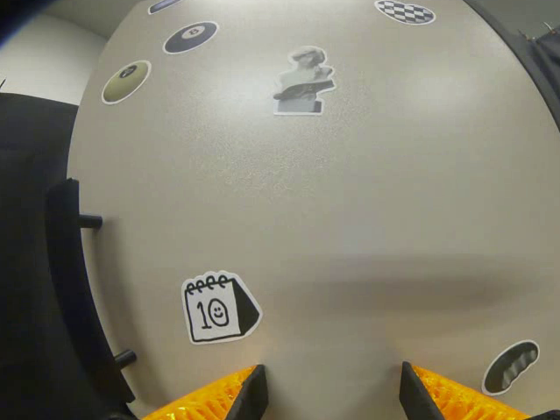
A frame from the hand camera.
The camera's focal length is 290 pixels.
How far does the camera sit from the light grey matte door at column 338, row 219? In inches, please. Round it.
Roughly 6 inches from the viewpoint.
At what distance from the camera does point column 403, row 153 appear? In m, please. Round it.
Approximately 0.14 metres.
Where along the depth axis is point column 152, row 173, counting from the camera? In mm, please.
Estimated at 165 millimetres.
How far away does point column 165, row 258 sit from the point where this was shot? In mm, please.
Approximately 151 millimetres.
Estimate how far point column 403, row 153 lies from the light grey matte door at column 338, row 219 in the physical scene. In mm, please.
57 millimetres or so.
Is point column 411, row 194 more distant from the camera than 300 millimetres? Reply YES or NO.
NO.
